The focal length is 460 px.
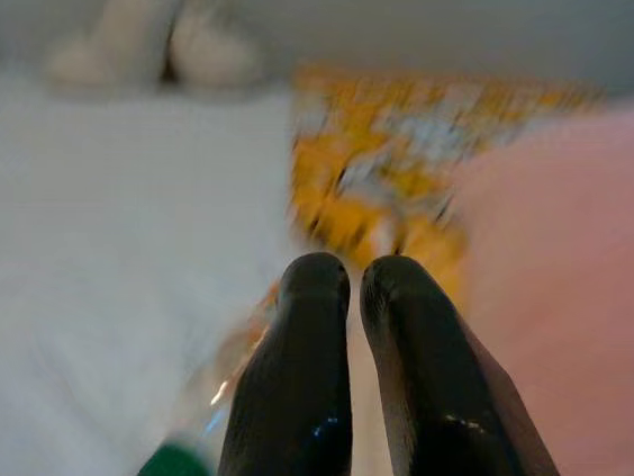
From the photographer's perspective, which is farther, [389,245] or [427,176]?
[427,176]

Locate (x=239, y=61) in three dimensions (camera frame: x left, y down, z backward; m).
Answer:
(0.162, -0.372, -0.951)

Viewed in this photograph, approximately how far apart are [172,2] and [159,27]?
0.187 ft

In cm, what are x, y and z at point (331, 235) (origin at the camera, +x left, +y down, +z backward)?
(-1.3, -0.2, -41.3)

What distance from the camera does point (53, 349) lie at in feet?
0.973

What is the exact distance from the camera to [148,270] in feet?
1.282

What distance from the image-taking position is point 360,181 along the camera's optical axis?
1.804 feet

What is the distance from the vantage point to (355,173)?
1.898ft

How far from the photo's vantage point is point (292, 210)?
1.610ft

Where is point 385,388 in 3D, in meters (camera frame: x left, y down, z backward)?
(-0.012, 0.026, -0.079)

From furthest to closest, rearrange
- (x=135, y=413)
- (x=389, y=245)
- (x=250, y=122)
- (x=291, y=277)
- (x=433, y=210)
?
(x=250, y=122) → (x=433, y=210) → (x=389, y=245) → (x=135, y=413) → (x=291, y=277)

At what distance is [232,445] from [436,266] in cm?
30.7

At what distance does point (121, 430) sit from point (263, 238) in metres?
0.242

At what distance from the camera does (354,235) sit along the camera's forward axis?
1.294 feet

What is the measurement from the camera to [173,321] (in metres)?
0.330

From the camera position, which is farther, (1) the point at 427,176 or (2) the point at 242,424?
(1) the point at 427,176

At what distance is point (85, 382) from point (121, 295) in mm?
94

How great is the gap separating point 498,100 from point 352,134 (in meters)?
0.457

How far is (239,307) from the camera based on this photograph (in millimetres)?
348

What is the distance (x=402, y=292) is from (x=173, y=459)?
0.528ft

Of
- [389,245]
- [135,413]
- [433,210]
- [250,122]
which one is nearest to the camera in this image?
[135,413]

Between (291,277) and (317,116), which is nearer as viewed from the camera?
(291,277)

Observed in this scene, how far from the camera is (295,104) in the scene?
914 mm
